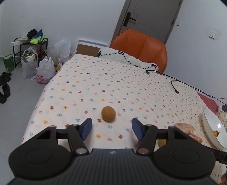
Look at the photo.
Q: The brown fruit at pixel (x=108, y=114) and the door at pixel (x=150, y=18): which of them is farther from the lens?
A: That's the door.
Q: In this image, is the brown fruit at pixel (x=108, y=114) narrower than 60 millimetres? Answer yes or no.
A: Yes
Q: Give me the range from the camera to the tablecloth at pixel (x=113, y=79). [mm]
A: Looks like 305 millimetres.
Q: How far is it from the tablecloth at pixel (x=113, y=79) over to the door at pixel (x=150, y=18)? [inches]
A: Approximately 61.3 inches.
